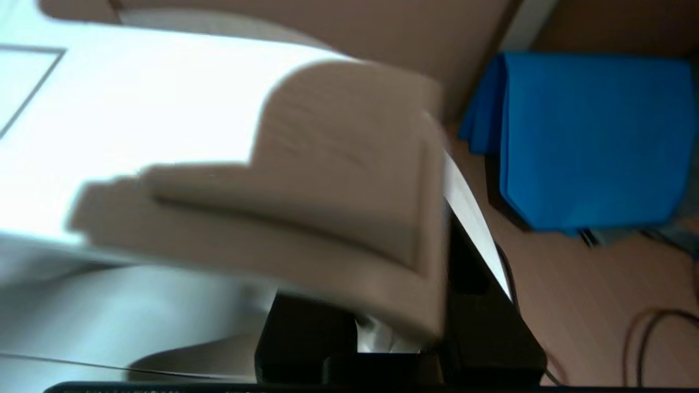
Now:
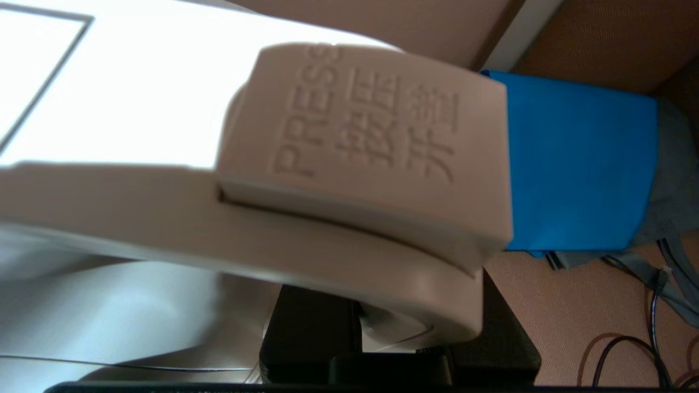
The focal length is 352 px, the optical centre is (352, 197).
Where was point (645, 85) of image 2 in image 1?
[677, 48]
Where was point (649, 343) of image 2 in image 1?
[697, 314]
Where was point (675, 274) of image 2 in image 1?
out of view
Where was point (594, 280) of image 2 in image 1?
[634, 255]
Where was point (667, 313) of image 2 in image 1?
out of view
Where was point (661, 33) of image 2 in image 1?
out of view
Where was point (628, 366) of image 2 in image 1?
[676, 339]
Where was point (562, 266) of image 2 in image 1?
[598, 243]
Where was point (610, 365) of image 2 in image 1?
[657, 339]
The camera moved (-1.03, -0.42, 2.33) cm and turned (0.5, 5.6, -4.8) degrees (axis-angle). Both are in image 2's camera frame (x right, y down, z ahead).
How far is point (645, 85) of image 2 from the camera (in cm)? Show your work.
Same point in image 1: (677, 48)
Lens distortion: small
With the camera's turn undone = (677, 48) rotated by (-0.5, -5.6, 4.8) degrees = (627, 87)
Parallax in x = 627 - 645 = -18 px
Pixels from centre = 627 - 352 = 275 px
Depth = (focal length * move right - pixels from centre * move ahead) / parallax = (352 * (-1.03) - 275 * 2.33) / (-18) = (-362.56 - 640.75) / (-18) = -1003.31 / (-18) = 55.7 cm
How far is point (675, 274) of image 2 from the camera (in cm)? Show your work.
Same point in image 1: out of view, so can't triangulate
Depth ≈ 53.8 cm
